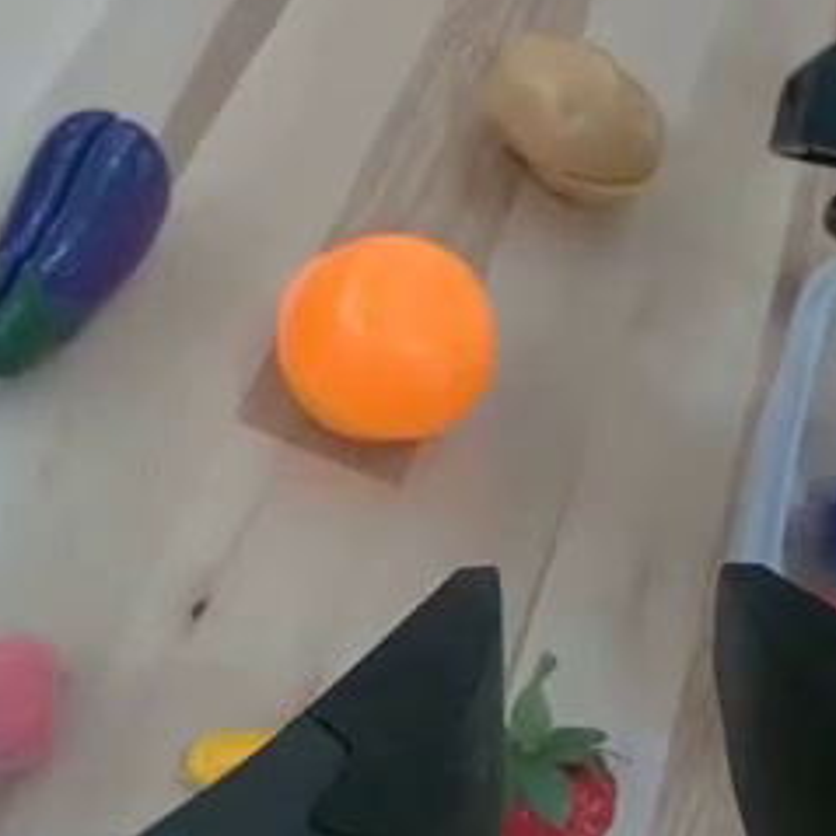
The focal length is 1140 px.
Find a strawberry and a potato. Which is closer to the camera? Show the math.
Strawberry: at (561, 806), depth ≈ 24.4 cm
Potato: at (571, 113), depth ≈ 33.2 cm
Depths: 24.4 < 33.2
Closer: strawberry
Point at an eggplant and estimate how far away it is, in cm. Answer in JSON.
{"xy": [64, 236], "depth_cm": 26.8}
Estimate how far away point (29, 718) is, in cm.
22.9
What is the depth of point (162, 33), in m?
0.339
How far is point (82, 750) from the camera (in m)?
0.247
